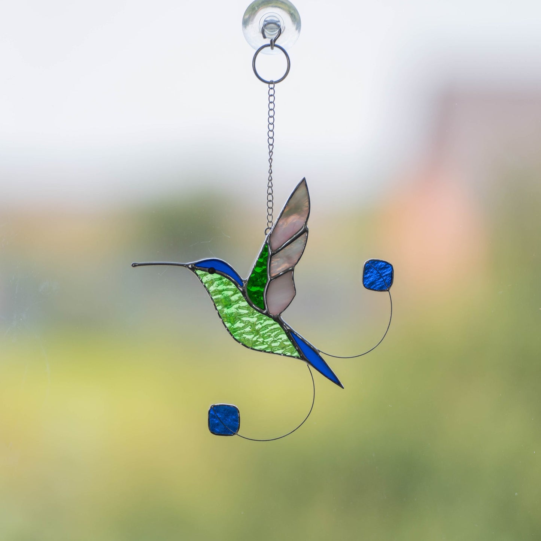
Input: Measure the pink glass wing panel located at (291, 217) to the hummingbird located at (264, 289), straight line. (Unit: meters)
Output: 0.050 m
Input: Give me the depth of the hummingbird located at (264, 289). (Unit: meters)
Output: 0.468 m
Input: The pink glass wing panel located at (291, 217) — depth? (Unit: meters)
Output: 0.463 m
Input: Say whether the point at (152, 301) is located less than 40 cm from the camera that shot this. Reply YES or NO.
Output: NO
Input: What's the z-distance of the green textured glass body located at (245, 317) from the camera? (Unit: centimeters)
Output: 47.6 cm
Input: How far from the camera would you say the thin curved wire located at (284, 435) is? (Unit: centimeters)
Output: 53.3 cm
